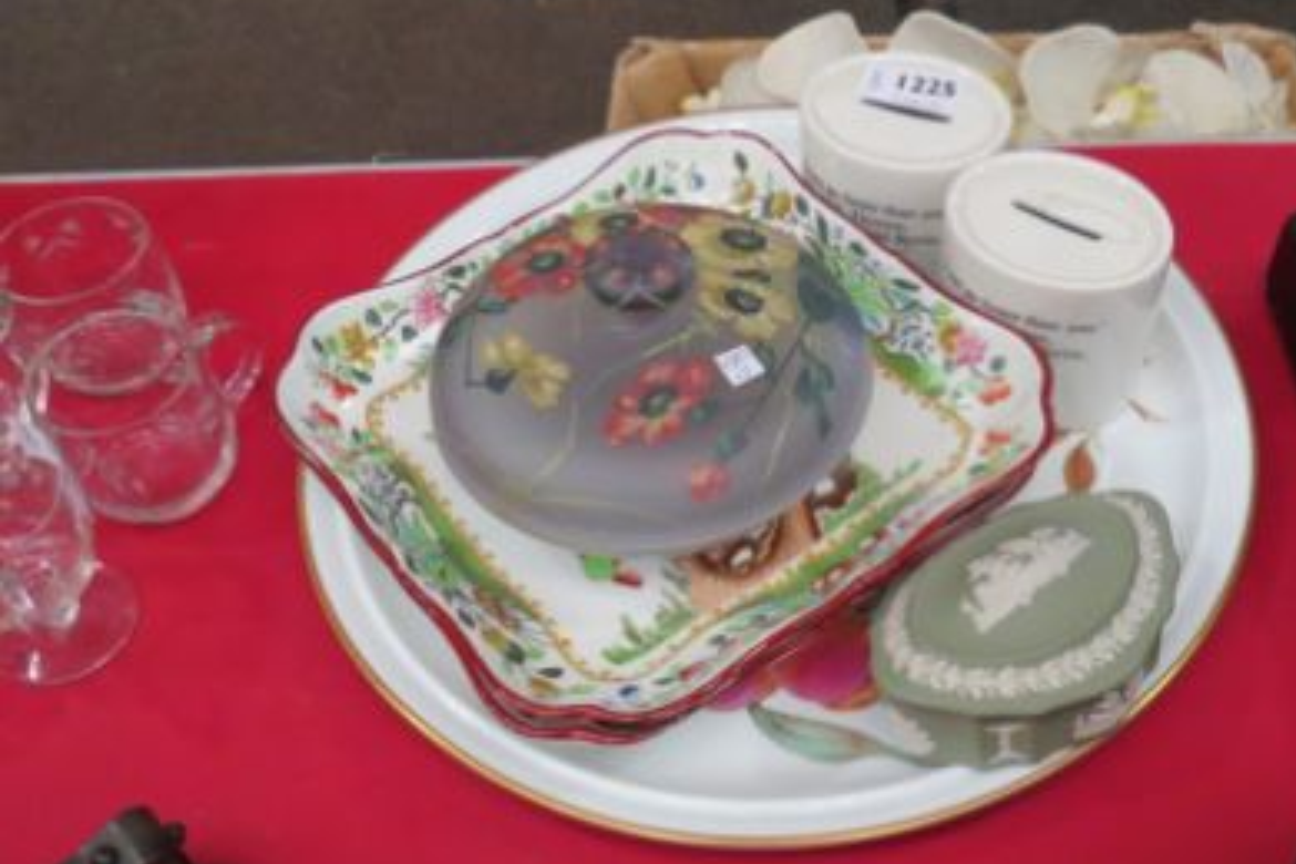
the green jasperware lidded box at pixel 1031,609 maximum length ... 4.1 inches
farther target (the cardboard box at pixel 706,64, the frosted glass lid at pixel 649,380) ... the cardboard box
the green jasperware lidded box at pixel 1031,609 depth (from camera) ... 27.7 inches
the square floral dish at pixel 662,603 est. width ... 9.6 inches
